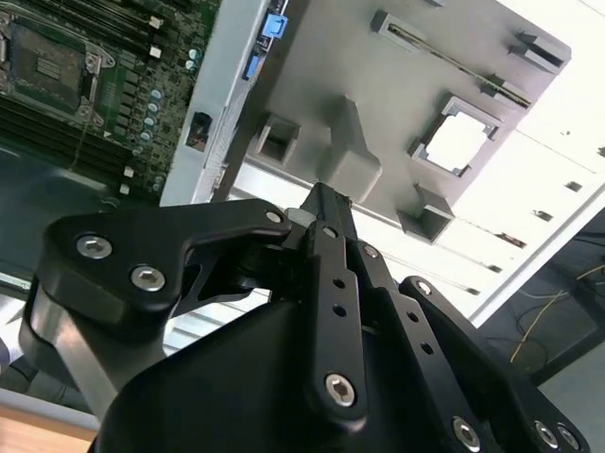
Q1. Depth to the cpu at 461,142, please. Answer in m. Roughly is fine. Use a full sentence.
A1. The cpu at 461,142 appears at a camera distance of 0.34 m.

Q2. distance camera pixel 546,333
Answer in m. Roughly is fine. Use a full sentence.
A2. The distance from the camera to pixel 546,333 is 1.63 m.

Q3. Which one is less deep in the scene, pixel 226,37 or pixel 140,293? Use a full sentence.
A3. Between pixel 226,37 and pixel 140,293, the one that comes first in depth is pixel 140,293.

